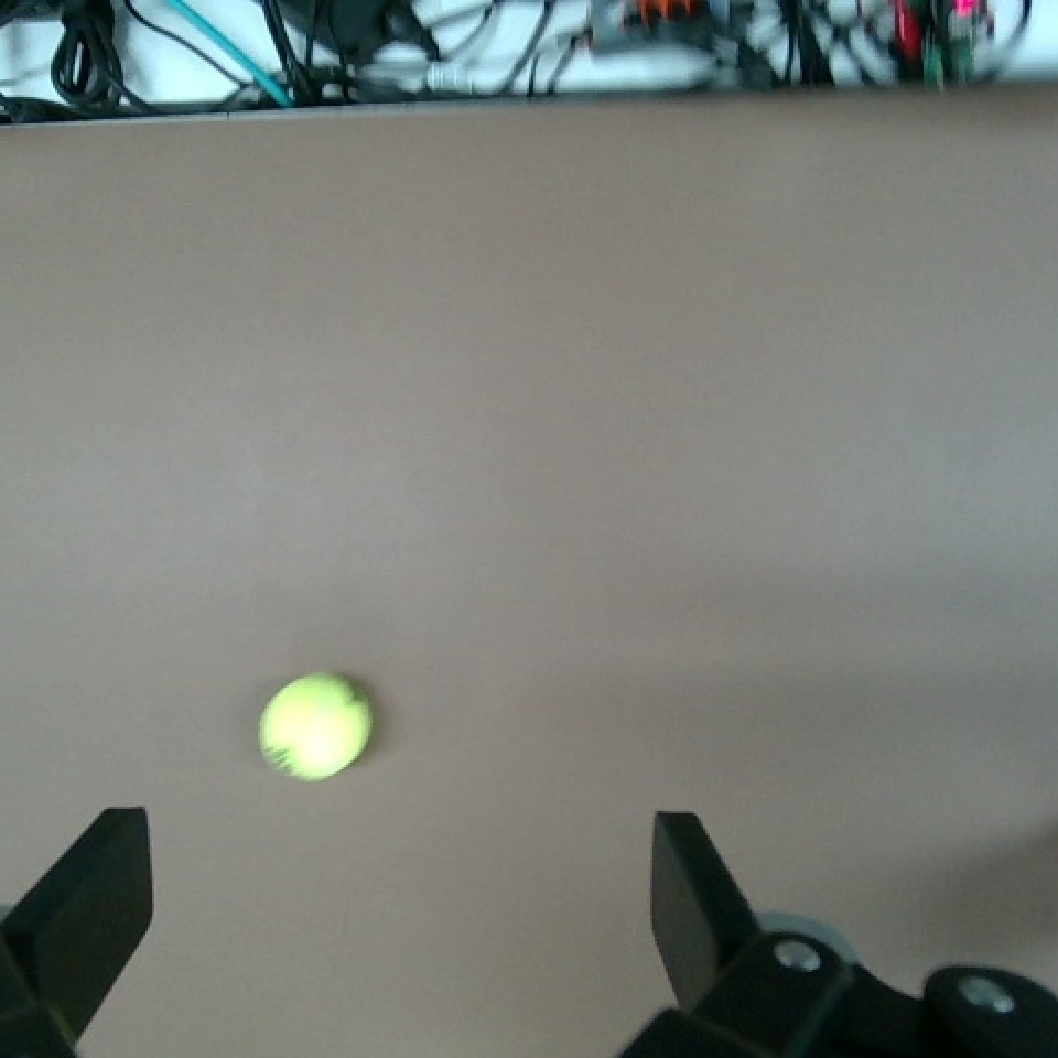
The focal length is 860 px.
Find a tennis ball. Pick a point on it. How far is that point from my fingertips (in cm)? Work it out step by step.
Where the fingertips would meet: at (400, 861), depth ≈ 16.4 cm
Tennis ball: at (318, 721), depth ≈ 55.6 cm
Forward = object depth - fingertip depth = 55.6 - 16.4 = 39.2 cm
Right of the fingertips ≈ -7.8 cm
Down from the fingertips ≈ 5.7 cm
Distance = √(forward² + right² + down²) = √(39.2² + (-7.8)² + 5.7²) = 40.4 cm
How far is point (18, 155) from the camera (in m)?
0.624
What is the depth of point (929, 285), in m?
0.581
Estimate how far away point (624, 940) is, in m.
0.602
